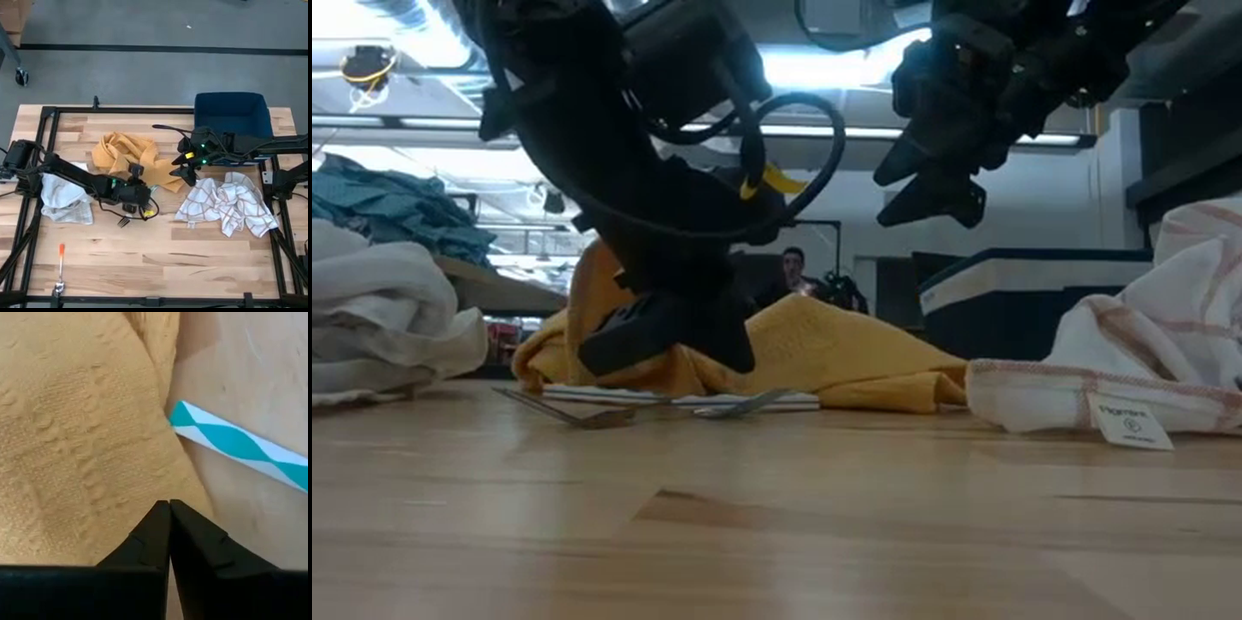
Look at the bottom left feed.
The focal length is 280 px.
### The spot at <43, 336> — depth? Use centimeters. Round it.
13 cm.

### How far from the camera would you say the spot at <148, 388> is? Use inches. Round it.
5 in.

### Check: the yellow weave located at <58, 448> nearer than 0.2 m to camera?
Yes.

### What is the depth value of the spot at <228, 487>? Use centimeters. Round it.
13 cm.

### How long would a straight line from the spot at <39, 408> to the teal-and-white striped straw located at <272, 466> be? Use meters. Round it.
0.10 m.

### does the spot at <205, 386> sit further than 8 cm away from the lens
Yes.

